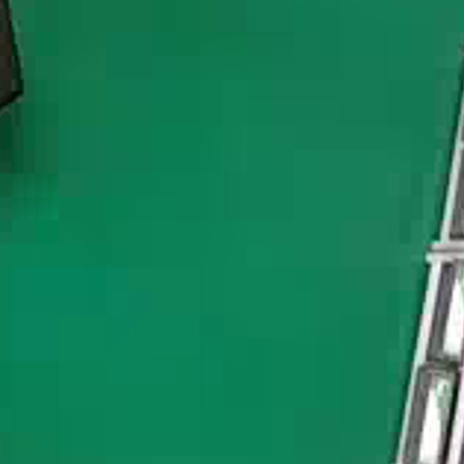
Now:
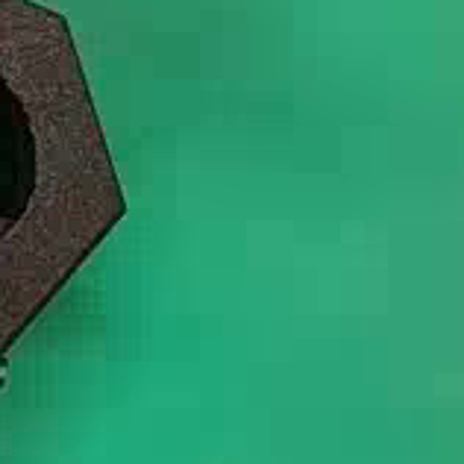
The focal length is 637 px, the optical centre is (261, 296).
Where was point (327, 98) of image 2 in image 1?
[204, 2]
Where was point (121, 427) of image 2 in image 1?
[53, 282]
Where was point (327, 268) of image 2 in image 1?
[217, 148]
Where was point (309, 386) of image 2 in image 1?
[210, 245]
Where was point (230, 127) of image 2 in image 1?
[119, 34]
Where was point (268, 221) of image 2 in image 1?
[161, 111]
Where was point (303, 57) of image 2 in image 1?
out of view
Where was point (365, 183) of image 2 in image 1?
[246, 74]
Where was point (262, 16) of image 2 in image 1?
out of view
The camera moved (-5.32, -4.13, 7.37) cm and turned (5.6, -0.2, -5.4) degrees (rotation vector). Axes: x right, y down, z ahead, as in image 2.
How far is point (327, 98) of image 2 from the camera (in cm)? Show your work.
Match in image 1: (204, 2)
Lens distortion: small
Corrected for the turn = (204, 2) rotated by (-5.6, 0.2, 5.4) degrees = (232, 71)
Shift in x = 232 − 327 = -95 px
Pixels from centre = 232 − 261 = -29 px
Depth = (focal length × move right − pixels from centre × move ahead) / shift = (637 × (-5.32) − (-29) × 7.37) / (-95) = (-3388.84 − (-213.73)) / (-95) = -3175.11 / (-95) = 33.4 cm
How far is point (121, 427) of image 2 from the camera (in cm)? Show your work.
Match in image 1: (53, 282)
Lens distortion: small
Corrected for the turn = (53, 282) rotated by (-5.6, 0.2, 5.4) degrees = (55, 325)
Shift in y = 325 − 427 = -102 px
Pixels from centre = 325 − 296 = 29 px
Depth = (focal length × move down − pixels from centre × move ahead) / shift = (637 × (-4.13) − 29 × 7.37) / (-102) = (-2630.81 − 213.73) / (-102) = -2844.54 / (-102) = 27.9 cm
